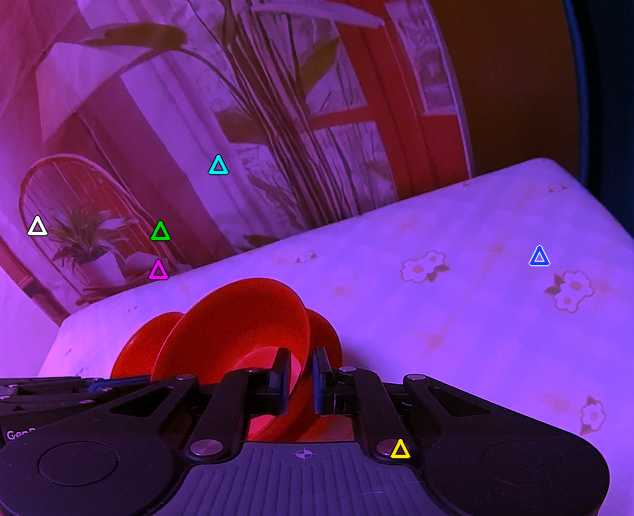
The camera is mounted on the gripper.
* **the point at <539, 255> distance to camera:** 8.9 in
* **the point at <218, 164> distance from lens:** 16.5 in
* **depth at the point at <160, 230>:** 20.0 in
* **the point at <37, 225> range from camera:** 20.2 in
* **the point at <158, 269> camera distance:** 22.5 in
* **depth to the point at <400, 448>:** 2.1 in
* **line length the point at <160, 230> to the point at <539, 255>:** 21.5 in
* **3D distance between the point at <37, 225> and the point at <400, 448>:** 31.9 in
